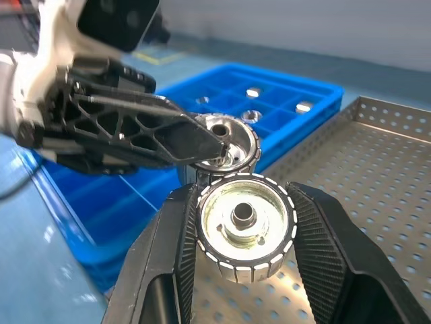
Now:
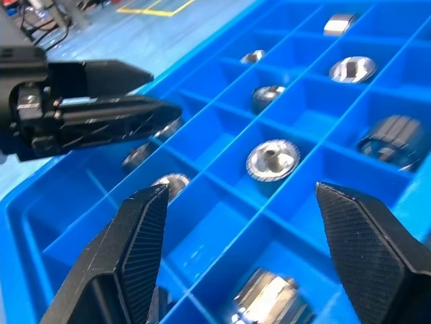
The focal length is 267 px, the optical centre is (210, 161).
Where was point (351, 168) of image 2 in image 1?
hidden
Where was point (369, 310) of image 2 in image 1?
on the gripper
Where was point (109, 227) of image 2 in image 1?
on the gripper
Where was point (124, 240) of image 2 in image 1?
on the gripper
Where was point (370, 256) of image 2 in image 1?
on the gripper
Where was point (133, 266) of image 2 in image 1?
on the gripper
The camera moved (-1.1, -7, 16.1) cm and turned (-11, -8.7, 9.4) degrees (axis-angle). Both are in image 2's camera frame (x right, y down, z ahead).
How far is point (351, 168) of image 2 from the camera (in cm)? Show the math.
In image 1: hidden, so can't triangulate
Estimated depth: about 16.1 cm
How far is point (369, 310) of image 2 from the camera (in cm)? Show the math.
In image 1: it moves with the camera, so can't triangulate
Estimated depth: about 6.8 cm
